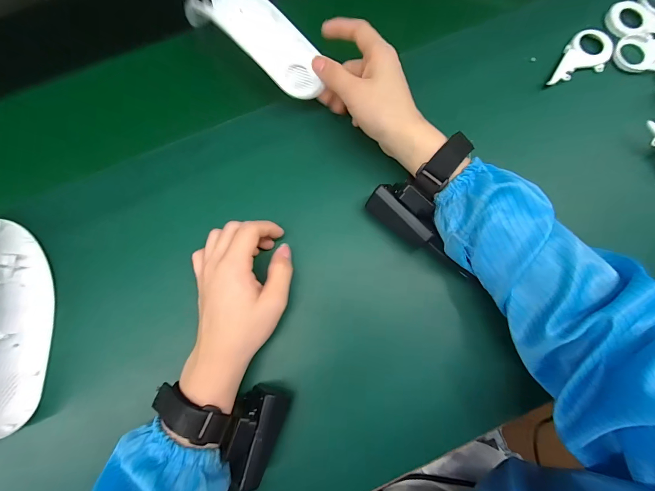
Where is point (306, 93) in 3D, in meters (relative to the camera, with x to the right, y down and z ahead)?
(-0.021, -0.154, 0.316)

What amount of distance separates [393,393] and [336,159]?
0.247 meters

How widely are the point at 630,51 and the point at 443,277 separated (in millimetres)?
354

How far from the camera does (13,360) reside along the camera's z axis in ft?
0.921

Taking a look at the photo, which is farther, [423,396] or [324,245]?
[324,245]

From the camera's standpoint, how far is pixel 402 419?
0.980 ft

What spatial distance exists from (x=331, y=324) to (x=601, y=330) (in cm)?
22.4

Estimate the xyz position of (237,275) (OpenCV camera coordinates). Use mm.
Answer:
(-72, 24, 249)

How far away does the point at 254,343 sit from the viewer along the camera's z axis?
10.02 inches

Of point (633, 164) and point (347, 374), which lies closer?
point (347, 374)

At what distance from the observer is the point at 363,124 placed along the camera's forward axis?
0.292m

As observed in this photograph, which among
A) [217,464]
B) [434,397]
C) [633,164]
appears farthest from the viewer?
[633,164]

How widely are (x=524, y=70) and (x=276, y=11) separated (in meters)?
0.284

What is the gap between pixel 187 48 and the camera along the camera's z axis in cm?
38.7

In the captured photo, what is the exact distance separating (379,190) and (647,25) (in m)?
0.385

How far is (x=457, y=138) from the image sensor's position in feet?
0.882

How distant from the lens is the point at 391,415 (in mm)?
303

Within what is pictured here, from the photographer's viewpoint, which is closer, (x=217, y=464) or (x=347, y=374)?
(x=217, y=464)

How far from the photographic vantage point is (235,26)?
1.059ft

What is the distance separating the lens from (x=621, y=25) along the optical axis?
0.360 metres

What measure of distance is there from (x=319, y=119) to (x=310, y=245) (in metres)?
0.136

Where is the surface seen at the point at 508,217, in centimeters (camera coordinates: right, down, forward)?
(14.6, -2.2, 25.0)

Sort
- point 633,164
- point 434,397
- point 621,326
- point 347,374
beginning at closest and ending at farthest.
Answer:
point 621,326
point 434,397
point 347,374
point 633,164
